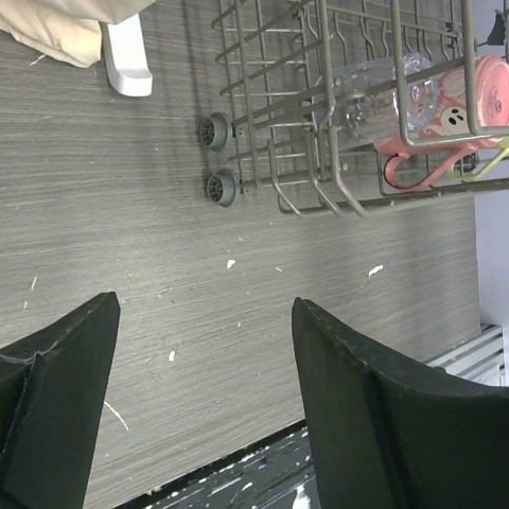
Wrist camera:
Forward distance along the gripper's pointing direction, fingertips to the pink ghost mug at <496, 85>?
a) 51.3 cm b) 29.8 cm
b
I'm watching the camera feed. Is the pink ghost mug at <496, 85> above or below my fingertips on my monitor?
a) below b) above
b
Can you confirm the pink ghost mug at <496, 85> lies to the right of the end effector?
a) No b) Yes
b
